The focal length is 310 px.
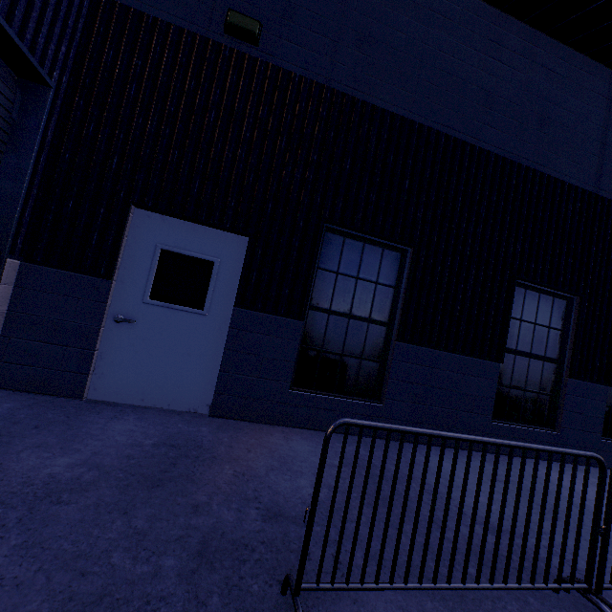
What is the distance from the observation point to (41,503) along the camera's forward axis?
76.1 inches

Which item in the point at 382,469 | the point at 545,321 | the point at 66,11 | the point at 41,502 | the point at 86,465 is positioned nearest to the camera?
the point at 382,469

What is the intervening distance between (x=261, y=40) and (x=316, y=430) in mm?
5615

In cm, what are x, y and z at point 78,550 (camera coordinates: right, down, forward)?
(-123, 132, 165)

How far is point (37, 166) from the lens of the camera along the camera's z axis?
3547mm

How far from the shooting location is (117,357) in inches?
154

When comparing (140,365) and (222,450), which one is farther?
(140,365)

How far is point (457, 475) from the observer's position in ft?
12.6

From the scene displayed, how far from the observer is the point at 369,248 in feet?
15.8

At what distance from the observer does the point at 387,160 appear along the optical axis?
476 cm

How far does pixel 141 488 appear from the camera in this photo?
2.29 m

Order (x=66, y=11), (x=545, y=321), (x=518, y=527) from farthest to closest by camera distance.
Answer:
(x=545, y=321), (x=66, y=11), (x=518, y=527)

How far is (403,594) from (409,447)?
116 inches

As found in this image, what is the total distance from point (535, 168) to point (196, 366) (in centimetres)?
656

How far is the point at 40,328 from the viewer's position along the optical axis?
3.65m

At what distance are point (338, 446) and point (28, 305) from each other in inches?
164

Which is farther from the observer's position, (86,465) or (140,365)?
(140,365)

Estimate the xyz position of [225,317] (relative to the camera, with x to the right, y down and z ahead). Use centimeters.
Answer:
(-112, 17, 423)

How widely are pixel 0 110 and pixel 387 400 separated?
18.9 ft

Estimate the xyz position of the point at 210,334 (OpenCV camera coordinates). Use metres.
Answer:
(-1.30, 0.39, 4.18)

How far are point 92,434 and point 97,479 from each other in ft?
2.72

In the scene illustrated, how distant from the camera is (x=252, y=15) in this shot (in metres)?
4.31

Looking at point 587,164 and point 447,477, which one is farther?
point 587,164
